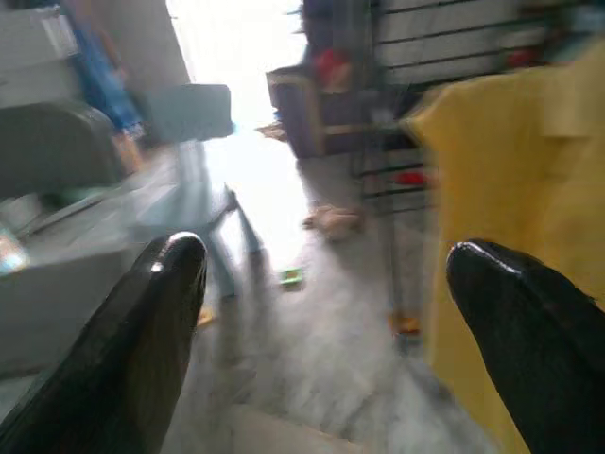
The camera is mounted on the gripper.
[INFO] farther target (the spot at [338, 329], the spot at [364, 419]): spot at [338, 329]
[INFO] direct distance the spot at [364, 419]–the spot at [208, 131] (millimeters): 971
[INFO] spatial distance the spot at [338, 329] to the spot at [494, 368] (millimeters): 1054
